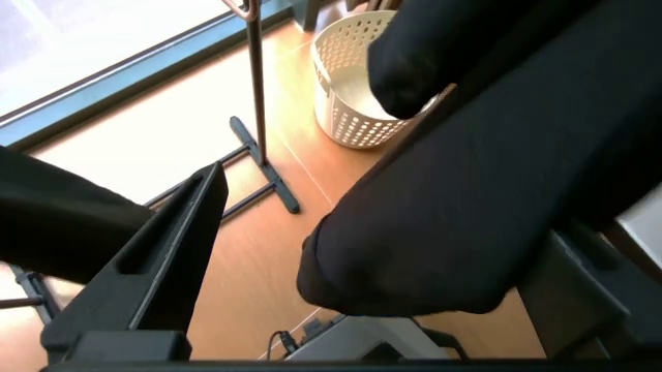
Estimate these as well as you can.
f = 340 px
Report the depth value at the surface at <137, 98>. 114.5 cm
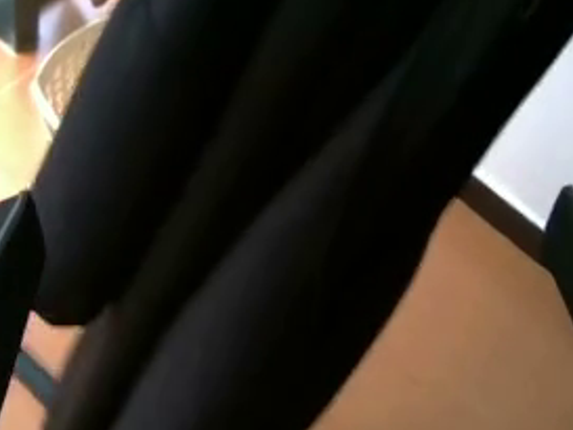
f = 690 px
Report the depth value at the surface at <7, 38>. 138.1 cm
